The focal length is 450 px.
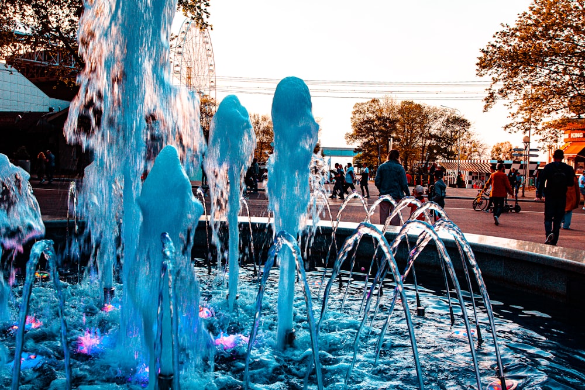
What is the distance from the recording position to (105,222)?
24.2 feet

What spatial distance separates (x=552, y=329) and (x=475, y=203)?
51.4 feet

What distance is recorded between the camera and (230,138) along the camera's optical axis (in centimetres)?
567

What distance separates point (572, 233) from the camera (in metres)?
11.6

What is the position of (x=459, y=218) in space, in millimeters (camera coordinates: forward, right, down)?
(15453, 5703, 799)

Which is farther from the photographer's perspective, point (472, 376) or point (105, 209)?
point (105, 209)

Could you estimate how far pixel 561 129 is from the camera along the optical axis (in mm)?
23422

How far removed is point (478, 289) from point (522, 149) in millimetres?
25138

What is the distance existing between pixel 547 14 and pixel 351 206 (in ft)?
43.2

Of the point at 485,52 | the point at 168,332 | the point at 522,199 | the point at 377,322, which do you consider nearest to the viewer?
the point at 168,332

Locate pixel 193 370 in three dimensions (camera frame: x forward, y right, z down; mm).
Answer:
(3449, -756, 1338)

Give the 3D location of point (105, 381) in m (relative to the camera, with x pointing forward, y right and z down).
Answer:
(3.22, -1.33, 1.33)

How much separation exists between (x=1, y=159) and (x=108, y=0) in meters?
3.55

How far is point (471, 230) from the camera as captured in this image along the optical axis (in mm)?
11484

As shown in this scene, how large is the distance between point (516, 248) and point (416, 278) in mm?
1471

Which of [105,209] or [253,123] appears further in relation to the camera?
[253,123]

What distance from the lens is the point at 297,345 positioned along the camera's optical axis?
4.00 m

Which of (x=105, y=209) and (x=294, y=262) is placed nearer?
(x=294, y=262)

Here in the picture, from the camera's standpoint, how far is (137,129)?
4430 mm

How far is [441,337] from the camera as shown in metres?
4.36

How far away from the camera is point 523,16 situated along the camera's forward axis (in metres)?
21.9

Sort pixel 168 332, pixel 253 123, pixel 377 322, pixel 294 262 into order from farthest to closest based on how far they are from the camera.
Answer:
pixel 253 123 > pixel 377 322 > pixel 294 262 > pixel 168 332

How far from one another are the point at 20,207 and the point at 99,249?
1404mm
